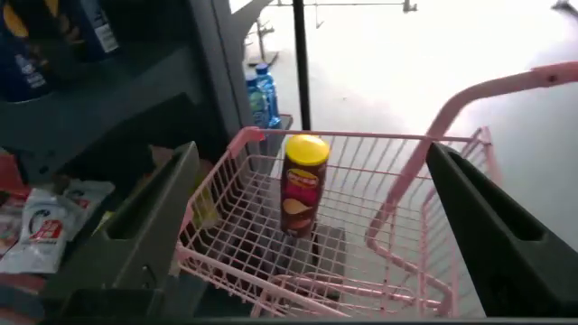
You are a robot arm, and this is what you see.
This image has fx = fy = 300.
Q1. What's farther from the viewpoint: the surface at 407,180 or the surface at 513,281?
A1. The surface at 407,180.

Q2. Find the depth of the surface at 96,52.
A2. Approximately 426 millimeters.

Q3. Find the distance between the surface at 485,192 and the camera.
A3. Approximately 95 millimeters.

